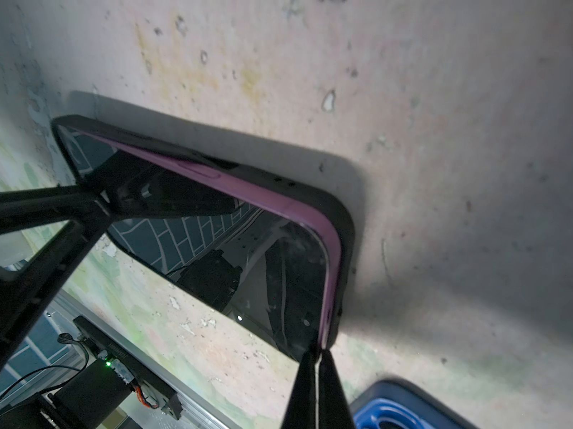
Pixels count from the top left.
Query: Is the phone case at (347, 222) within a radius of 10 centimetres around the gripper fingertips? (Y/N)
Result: Y.
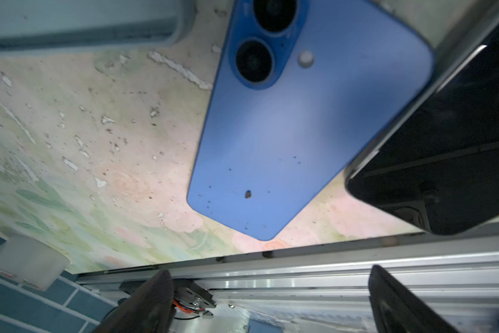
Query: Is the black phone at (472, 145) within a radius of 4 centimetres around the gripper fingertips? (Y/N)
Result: N.
